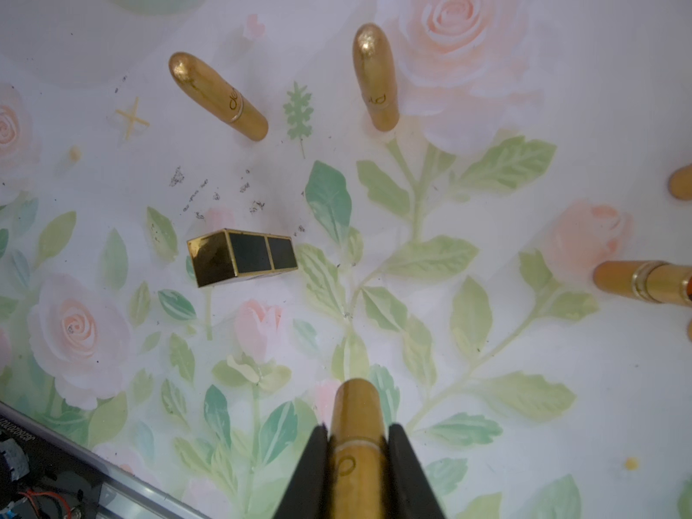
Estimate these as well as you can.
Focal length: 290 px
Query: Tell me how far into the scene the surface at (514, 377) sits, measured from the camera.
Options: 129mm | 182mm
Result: 182mm
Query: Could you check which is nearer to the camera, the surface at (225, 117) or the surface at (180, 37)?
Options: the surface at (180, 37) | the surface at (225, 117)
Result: the surface at (225, 117)
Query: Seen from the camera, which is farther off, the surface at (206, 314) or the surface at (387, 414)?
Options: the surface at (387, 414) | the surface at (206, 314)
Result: the surface at (206, 314)
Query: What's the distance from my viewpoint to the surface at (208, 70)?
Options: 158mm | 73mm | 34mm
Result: 158mm
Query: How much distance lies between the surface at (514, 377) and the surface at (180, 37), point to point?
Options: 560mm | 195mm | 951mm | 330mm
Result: 330mm
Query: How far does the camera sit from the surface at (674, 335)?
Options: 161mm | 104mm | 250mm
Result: 161mm
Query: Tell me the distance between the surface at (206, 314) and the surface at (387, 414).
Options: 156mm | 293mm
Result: 156mm
